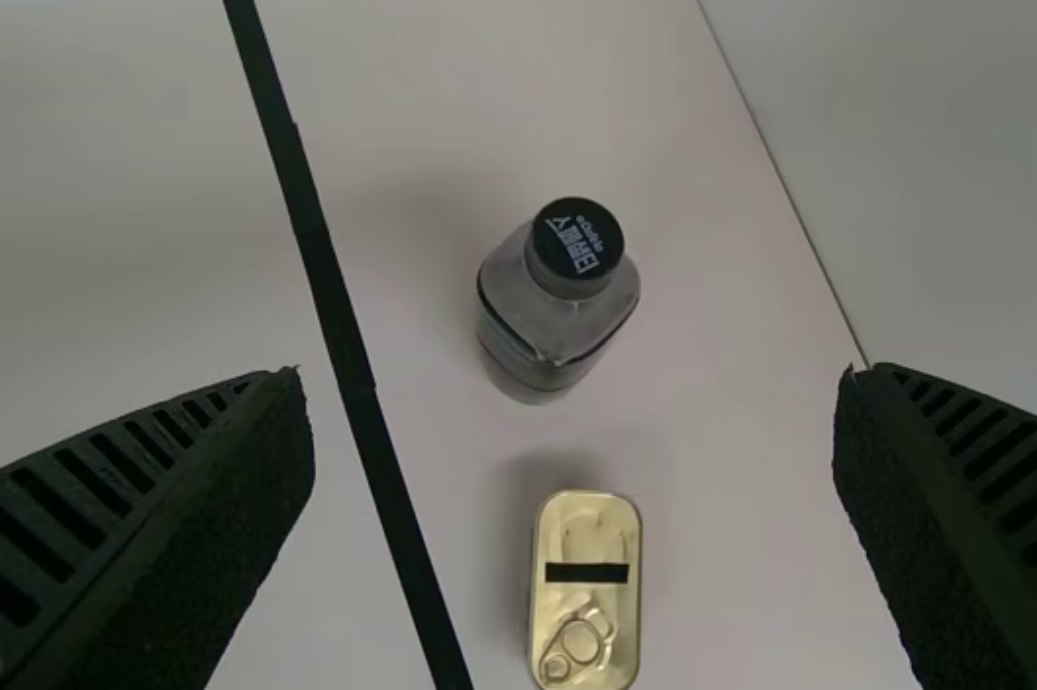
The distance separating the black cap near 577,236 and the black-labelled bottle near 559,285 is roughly 21 mm.
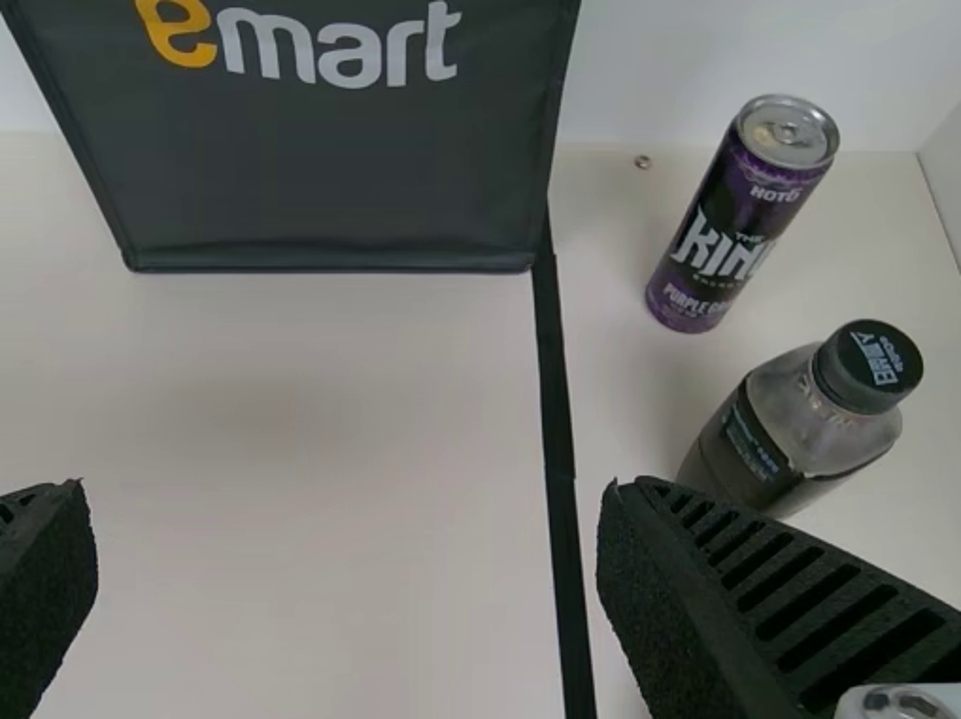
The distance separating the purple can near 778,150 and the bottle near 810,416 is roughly 152 mm.
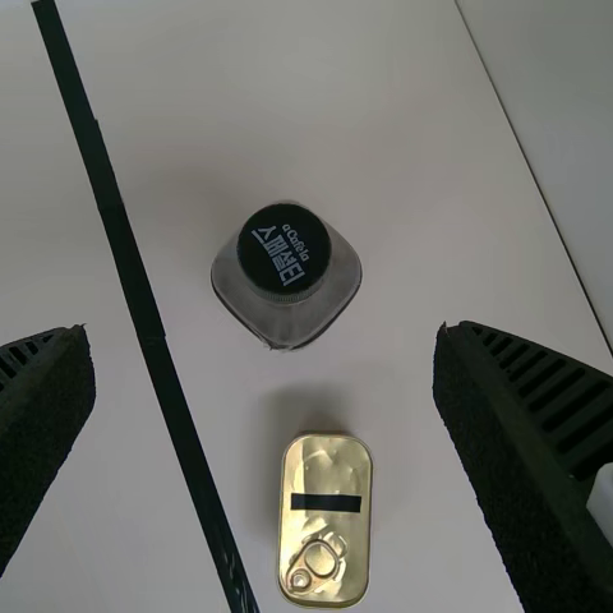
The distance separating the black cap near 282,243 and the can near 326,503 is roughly 179 mm.
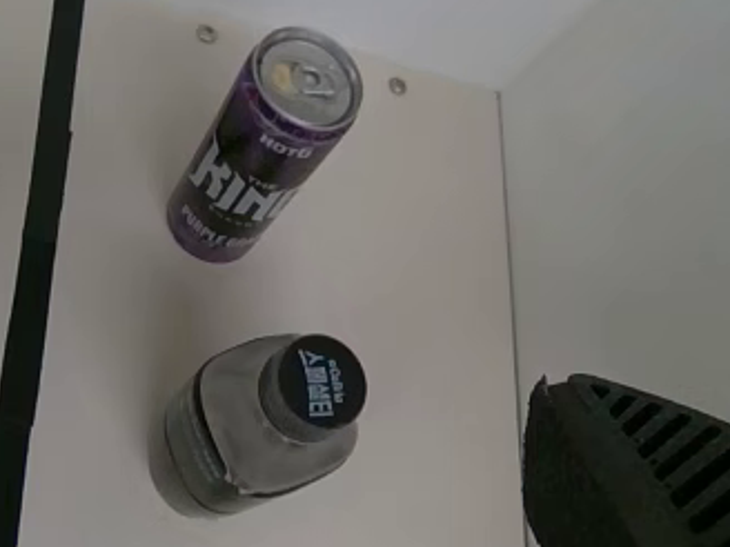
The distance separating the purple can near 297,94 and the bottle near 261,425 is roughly 153 mm.
